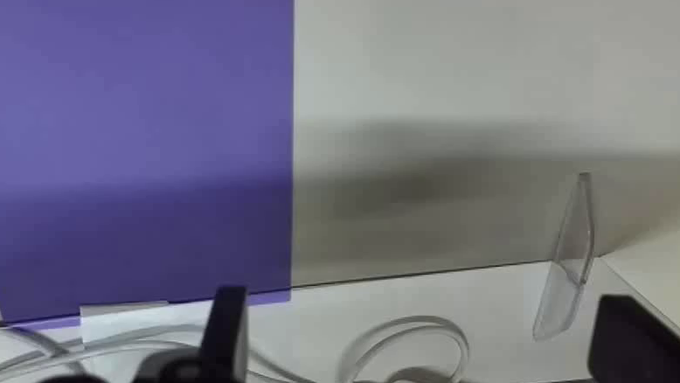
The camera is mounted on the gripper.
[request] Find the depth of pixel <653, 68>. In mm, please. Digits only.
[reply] 587
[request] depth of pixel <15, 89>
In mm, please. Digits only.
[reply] 452
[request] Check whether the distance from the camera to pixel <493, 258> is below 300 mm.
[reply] no
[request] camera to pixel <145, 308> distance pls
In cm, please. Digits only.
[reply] 56.6
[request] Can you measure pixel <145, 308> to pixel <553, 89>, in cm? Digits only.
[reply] 40.7
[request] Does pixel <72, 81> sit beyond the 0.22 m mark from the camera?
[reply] yes
